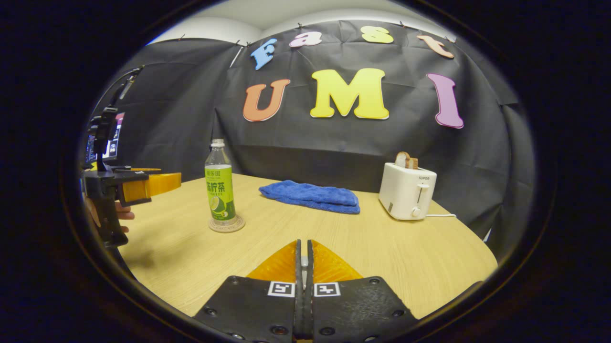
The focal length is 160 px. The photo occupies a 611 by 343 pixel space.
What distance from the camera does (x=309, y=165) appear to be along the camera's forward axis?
2.247 ft

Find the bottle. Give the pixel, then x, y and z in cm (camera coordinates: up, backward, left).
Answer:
(219, 191), at (-3.9, -28.4, 18.9)

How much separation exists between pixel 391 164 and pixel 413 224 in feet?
0.818

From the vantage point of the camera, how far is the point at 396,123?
0.503 meters

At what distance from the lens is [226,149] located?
876 millimetres

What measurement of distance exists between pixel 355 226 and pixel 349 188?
0.305 metres

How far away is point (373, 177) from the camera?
0.590 m

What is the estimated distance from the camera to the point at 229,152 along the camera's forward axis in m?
0.869

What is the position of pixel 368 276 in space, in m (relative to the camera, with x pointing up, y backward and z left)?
(-0.183, -0.176, -0.097)

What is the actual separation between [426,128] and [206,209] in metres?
0.845

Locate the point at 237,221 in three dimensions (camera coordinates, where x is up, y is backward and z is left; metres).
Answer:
(-0.129, -0.328, 0.174)

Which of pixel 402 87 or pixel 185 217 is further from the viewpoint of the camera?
pixel 402 87

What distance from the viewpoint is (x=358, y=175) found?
0.613m

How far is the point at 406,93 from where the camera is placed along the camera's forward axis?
1.465 feet

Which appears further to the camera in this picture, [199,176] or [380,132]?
[199,176]

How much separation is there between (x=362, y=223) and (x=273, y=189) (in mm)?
337

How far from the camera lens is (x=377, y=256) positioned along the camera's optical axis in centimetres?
22.8

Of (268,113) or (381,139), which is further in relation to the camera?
(268,113)
